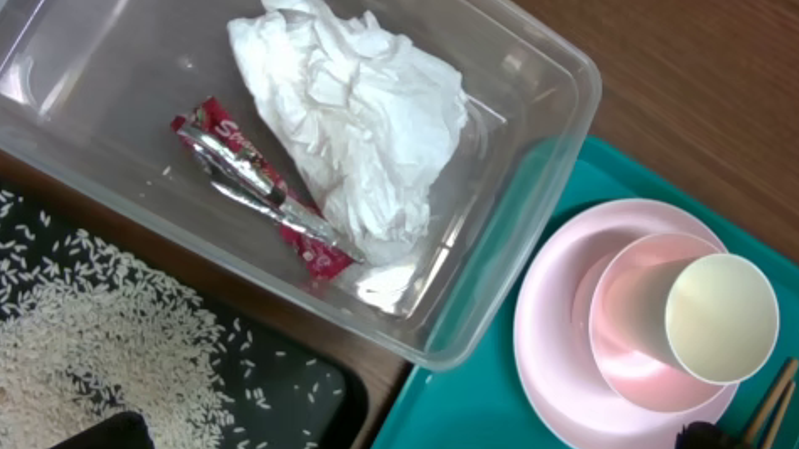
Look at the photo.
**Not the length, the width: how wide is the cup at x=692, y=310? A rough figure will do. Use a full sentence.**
The width of the cup at x=692, y=310 is 67 mm.

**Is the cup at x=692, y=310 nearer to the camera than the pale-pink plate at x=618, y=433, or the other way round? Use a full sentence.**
Depth-wise, of the pale-pink plate at x=618, y=433 and the cup at x=692, y=310, the nearer is the cup.

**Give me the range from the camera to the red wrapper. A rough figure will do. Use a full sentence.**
From the lens, the red wrapper is about 343 mm away.

